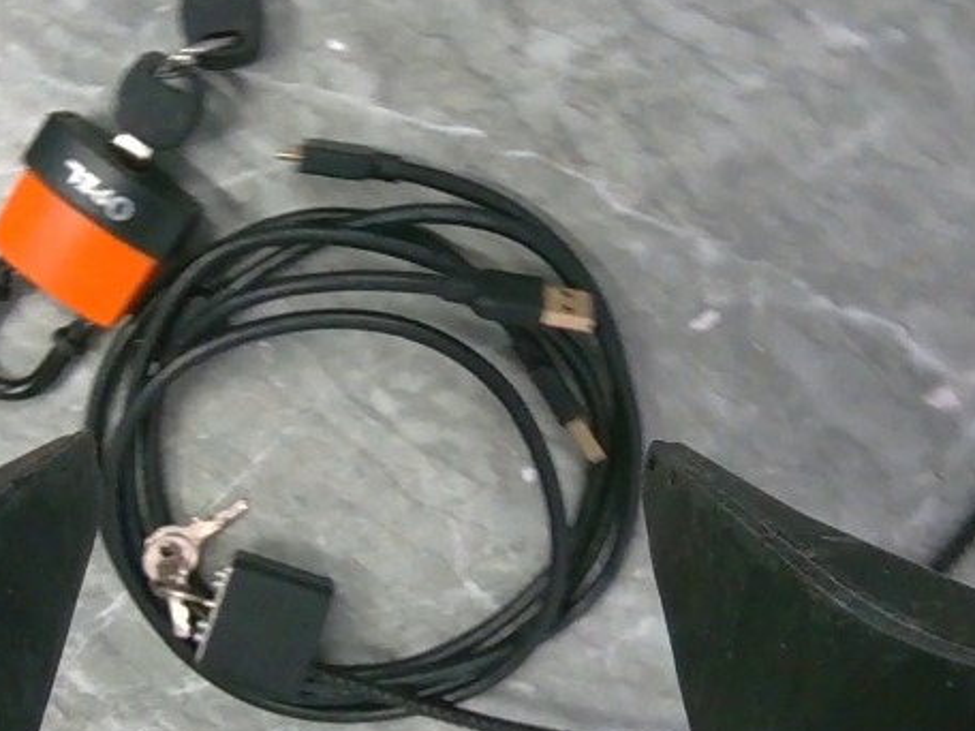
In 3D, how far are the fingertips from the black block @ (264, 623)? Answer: 13.4 cm
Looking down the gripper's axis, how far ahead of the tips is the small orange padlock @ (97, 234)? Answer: 9.7 cm
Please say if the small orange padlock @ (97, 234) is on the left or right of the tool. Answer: Left
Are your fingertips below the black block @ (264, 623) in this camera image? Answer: No
